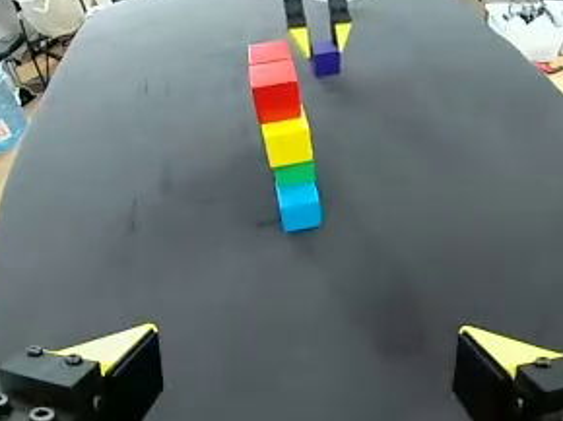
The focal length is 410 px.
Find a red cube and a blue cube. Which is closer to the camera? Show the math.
Red cube: pixel (272, 82), depth ≈ 26.0 cm
Blue cube: pixel (298, 198), depth ≈ 30.8 cm
Compare the depths: 26.0 < 30.8
Closer: red cube
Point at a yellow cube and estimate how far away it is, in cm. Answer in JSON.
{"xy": [290, 146], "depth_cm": 27.7}
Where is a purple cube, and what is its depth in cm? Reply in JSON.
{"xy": [323, 53], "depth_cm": 44.7}
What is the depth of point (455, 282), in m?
0.28
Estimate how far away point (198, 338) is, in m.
0.27
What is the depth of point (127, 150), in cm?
41.3
